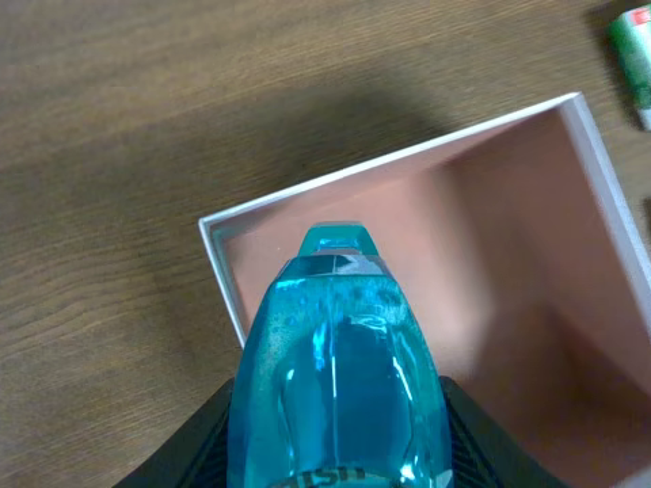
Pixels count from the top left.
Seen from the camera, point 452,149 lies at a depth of 24.7 centimeters.
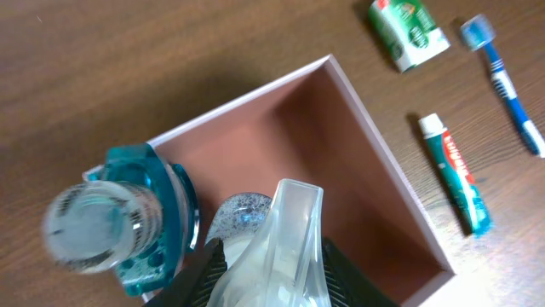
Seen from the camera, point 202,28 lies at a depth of 30.2 centimeters.
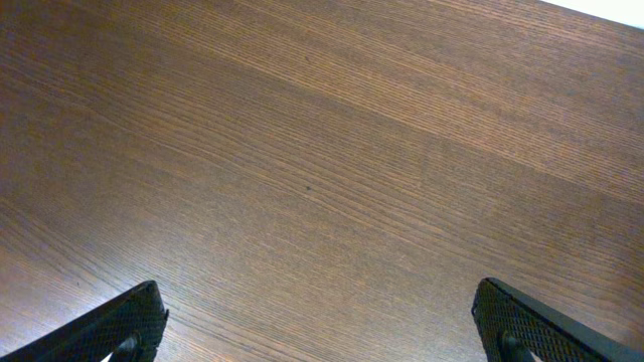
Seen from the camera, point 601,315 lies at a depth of 28.8 centimeters.
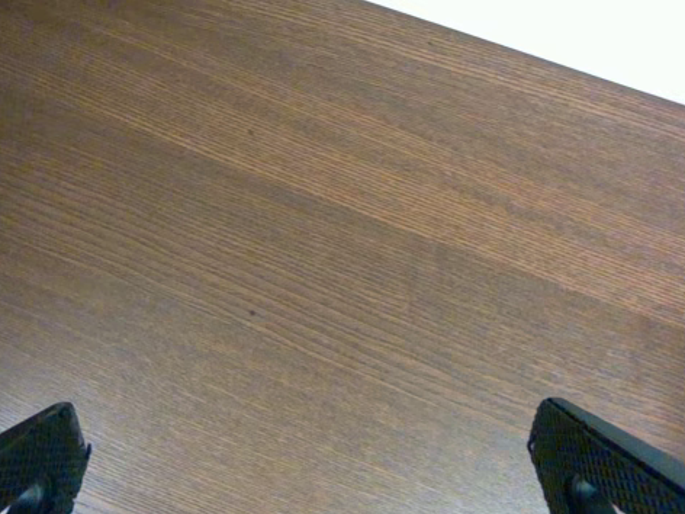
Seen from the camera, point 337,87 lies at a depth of 34.5 centimeters.
